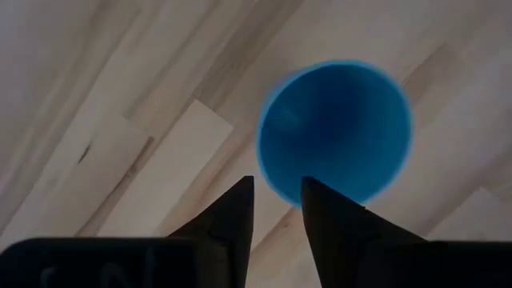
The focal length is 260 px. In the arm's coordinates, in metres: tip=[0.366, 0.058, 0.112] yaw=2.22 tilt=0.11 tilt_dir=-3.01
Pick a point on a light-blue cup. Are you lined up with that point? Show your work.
Light-blue cup: at (334, 127)
Going straight down, the gripper lands at: (274, 169)
Gap right in the picture: about 0.053 m
Gap up in the picture: about 0.010 m
Picture right, in the arm's axes = (cos(yaw), sin(yaw)) = (cos(2.22), sin(2.22)) = (-0.605, 0.797)
Picture up, in the arm's axes = (-sin(yaw), cos(yaw)) = (-0.797, -0.605)
Move = gap right * picture right + gap up * picture up = 0.053 * (-0.605, 0.797) + 0.010 * (-0.797, -0.605) = (-0.040, 0.036) m
Goal = tip + move = (0.366, 0.058) + (-0.040, 0.036) = (0.326, 0.094) m
Length of the move = sqrt((-0.040)^2 + 0.036^2) = 0.054 m
Lined up (within 0.02 m)? 0.054 >= 0.02, so no
